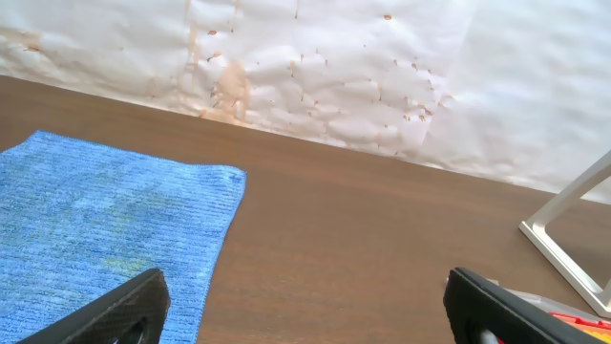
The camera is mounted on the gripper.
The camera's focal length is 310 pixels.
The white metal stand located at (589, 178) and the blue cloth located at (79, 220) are 62 cm apart.
